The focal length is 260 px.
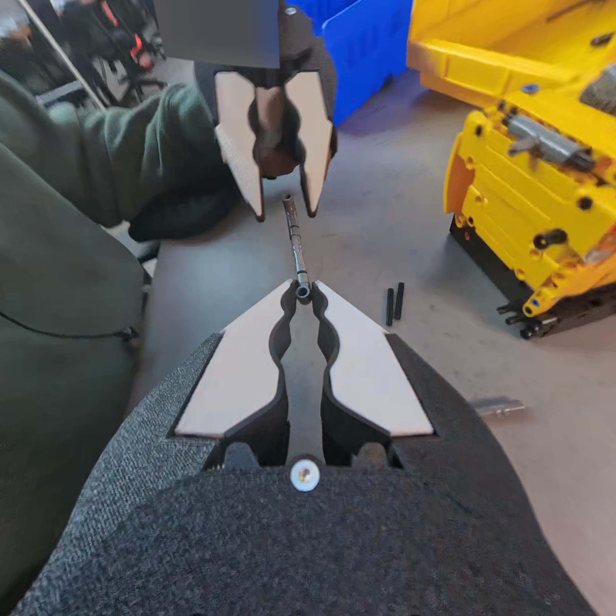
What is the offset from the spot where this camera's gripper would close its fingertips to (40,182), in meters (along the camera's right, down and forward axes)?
(-0.245, -0.101, 0.084)

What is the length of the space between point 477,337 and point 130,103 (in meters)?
4.214

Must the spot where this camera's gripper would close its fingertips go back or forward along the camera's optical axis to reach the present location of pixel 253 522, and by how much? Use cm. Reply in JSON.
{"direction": "back", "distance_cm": 10.8}

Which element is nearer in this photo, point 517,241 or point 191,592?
point 191,592

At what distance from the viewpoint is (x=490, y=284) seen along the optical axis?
18.5 cm

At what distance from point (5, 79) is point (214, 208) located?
0.697 ft

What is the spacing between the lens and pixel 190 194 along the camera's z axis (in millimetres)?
308

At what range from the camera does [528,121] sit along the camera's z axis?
4.26 inches

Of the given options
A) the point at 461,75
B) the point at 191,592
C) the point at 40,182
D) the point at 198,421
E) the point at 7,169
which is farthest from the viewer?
the point at 461,75

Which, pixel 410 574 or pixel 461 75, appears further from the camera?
pixel 461 75

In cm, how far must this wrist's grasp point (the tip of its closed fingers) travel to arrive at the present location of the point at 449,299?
10.8

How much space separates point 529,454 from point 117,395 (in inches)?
10.88

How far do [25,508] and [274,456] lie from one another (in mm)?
143

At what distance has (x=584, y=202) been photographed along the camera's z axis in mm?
96

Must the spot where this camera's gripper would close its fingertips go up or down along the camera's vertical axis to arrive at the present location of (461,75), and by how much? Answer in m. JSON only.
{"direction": "up", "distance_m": 0.228}

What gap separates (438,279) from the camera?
0.647 feet

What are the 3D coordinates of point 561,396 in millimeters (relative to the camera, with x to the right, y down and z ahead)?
(138, 48, 141)

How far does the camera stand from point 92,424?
0.615 ft

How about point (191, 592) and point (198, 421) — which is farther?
point (198, 421)

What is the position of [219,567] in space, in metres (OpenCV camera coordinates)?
(-0.014, 0.041, 0.041)

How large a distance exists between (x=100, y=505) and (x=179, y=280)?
0.825ft

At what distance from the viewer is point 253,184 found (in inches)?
6.34

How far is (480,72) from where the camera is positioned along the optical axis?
0.253 metres

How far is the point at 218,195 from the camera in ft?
0.979

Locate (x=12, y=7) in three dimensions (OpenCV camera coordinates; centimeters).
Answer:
(-199.2, -202.5, 174.0)

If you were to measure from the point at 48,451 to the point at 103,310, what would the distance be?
105 mm

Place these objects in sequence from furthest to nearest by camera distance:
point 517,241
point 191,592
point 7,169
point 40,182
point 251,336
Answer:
point 40,182 > point 7,169 > point 517,241 > point 251,336 > point 191,592
